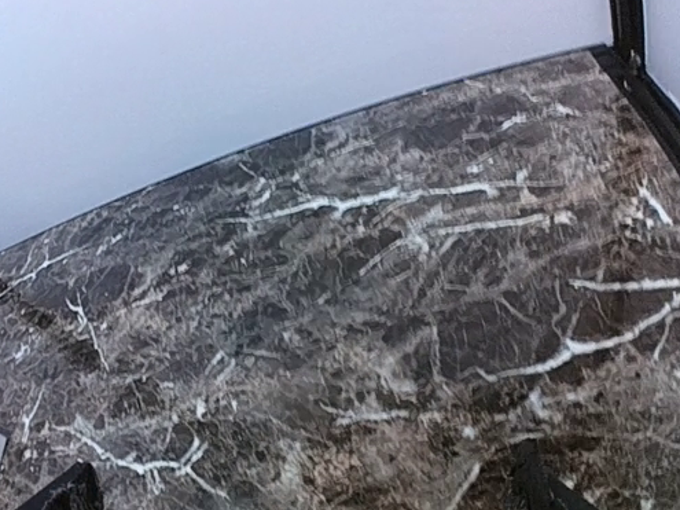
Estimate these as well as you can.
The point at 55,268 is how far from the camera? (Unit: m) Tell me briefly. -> The camera is separated from the point at 55,268 by 0.570 m.
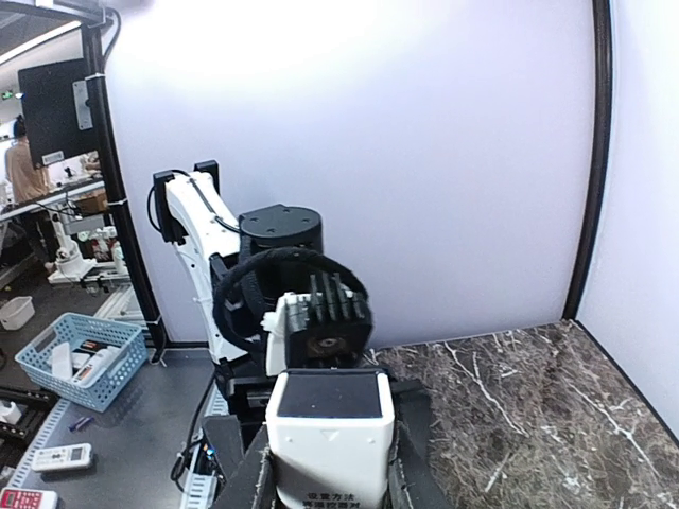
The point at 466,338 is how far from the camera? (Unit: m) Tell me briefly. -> The camera is separated from the point at 466,338 by 0.746 m.
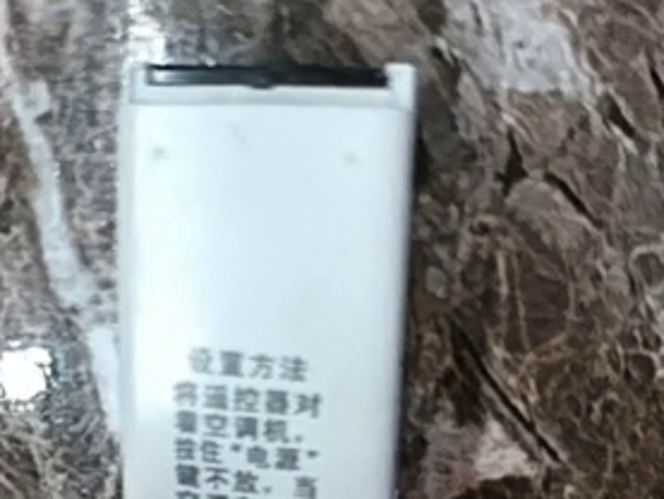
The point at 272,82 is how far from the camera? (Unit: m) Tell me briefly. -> The camera is separated from the point at 272,82 by 0.077 m.
